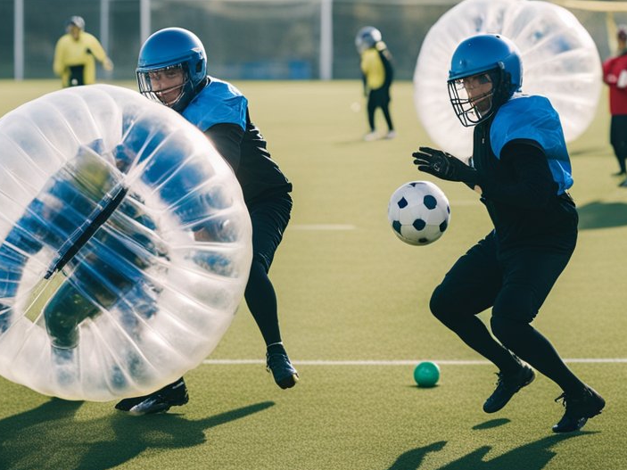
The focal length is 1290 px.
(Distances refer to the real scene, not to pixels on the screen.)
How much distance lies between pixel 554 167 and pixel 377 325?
3206 millimetres

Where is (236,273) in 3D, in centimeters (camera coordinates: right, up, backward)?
(-37, -19, -622)

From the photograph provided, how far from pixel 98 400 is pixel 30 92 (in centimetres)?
3624

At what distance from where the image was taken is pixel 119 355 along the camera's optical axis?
19.7 feet

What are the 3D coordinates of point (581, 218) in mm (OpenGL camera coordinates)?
(3115, 191, -15247)

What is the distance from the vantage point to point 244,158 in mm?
7538

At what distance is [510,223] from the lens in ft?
22.6

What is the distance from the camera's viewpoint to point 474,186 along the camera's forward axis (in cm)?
663

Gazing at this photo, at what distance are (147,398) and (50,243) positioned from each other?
1.70 meters

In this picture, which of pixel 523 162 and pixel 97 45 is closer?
pixel 523 162

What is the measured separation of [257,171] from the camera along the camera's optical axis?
754 centimetres

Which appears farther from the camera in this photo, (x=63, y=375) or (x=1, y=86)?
(x=1, y=86)

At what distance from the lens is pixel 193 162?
6094 millimetres

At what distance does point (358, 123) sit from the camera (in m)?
30.5

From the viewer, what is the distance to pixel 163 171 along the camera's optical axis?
602cm

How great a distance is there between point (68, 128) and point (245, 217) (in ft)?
3.18

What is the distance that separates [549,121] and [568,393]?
4.77 ft

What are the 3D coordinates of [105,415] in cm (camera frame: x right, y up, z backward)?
(-117, -101, -722)

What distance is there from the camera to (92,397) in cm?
618

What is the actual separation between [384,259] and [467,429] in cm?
565

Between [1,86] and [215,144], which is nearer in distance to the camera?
[215,144]

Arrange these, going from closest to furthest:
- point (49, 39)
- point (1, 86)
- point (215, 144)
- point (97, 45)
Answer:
point (215, 144)
point (97, 45)
point (1, 86)
point (49, 39)

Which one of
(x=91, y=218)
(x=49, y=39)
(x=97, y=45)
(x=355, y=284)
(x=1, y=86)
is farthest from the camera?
(x=49, y=39)
